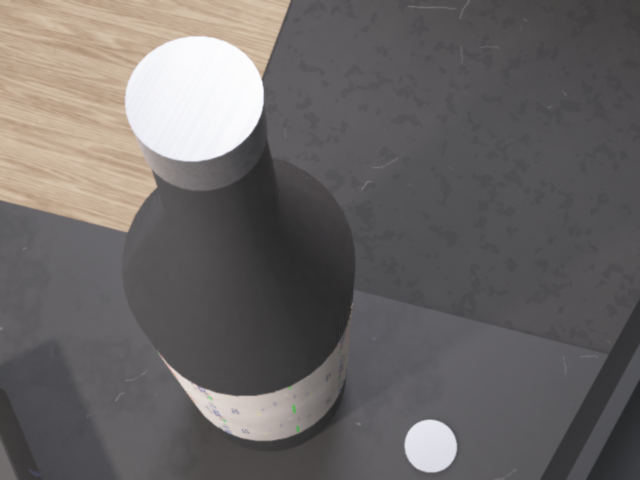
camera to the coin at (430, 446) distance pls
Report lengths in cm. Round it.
About 49 cm
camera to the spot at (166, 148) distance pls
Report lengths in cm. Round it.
About 22 cm
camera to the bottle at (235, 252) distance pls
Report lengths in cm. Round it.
About 27 cm
